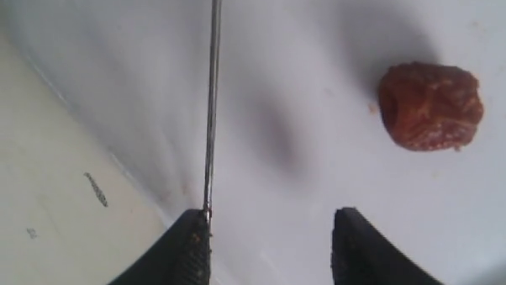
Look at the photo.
If a marble started at the wrinkled reddish-brown date and rolled straight toward the right edge of the photo, would it cross the photo's centre line?
no
Suppose a robot must pull the wrinkled reddish-brown date, not push it, so it ends up further off-centre in the image. Which side of the wrinkled reddish-brown date should the gripper hold, right or left?
right
